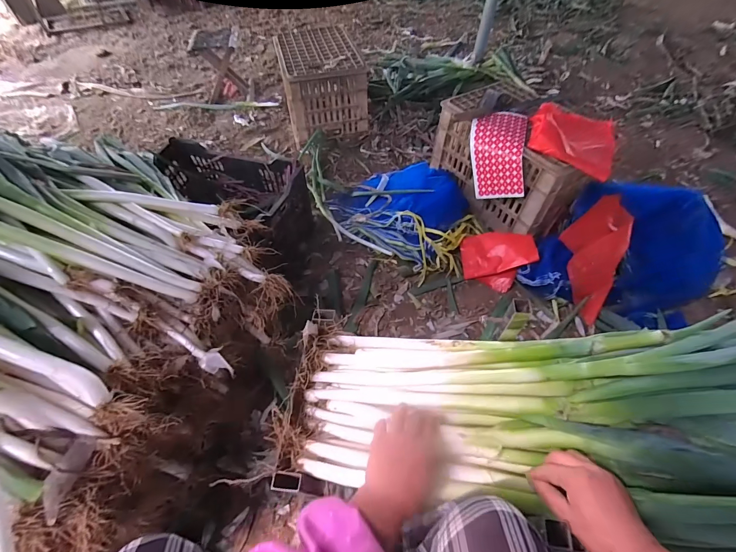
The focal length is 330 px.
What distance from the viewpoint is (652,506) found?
38.3 cm

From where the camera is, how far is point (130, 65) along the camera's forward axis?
6.437ft

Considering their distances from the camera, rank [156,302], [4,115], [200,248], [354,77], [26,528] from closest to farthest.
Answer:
[26,528], [156,302], [200,248], [354,77], [4,115]

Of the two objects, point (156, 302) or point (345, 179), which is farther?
point (345, 179)

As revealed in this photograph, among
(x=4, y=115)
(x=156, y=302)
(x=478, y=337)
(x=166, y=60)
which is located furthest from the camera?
(x=166, y=60)

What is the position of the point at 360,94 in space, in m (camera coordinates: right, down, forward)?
(-0.032, -0.754, 1.377)

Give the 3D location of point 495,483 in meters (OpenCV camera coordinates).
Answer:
(0.167, 0.271, 0.434)

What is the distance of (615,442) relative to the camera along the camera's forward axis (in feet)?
1.386

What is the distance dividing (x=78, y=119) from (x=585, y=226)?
7.536ft

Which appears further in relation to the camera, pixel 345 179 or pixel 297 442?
pixel 345 179

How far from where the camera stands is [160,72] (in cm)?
190.8

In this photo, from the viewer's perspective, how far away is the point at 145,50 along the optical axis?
81.59 inches

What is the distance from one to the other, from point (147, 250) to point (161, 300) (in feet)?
0.370

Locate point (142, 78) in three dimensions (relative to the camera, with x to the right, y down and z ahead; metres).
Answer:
(-1.272, -1.115, 1.875)

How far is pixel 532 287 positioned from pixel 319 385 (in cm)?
72.6

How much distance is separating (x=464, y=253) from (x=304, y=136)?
863 mm

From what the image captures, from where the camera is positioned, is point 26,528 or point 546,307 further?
point 546,307

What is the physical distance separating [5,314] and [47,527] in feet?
1.083

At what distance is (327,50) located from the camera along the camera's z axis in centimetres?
139.7

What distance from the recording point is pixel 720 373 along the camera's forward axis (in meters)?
0.413

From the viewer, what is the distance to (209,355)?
2.129 feet

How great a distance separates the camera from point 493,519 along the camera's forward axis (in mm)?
293

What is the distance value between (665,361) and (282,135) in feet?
5.133
